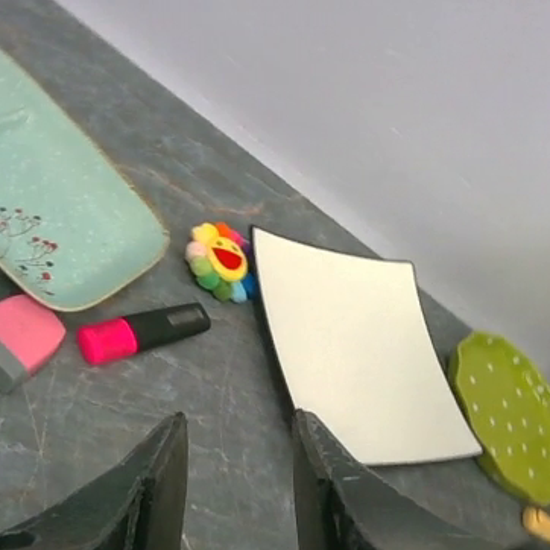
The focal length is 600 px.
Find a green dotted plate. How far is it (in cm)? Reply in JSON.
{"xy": [515, 414], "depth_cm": 64.5}
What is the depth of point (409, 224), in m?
0.641
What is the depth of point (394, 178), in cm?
60.8
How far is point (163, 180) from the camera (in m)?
0.506
